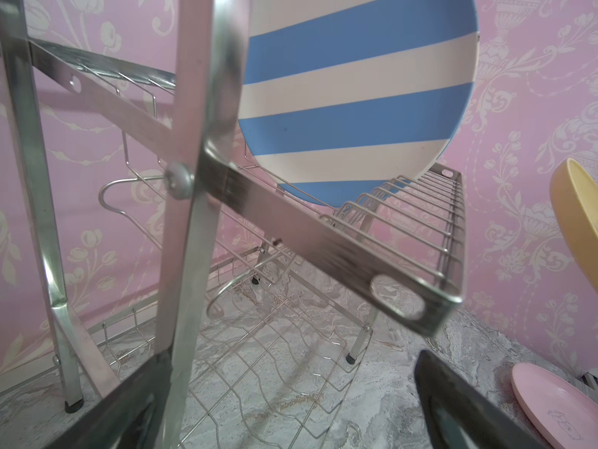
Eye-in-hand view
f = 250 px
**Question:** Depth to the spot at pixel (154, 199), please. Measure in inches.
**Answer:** The distance from the camera to the spot at pixel (154, 199) is 13.4 inches.

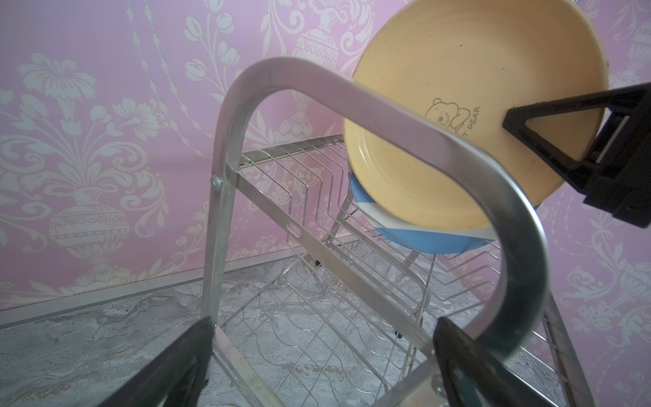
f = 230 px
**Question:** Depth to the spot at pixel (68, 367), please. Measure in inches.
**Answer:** The distance from the camera to the spot at pixel (68, 367) is 11.5 inches.

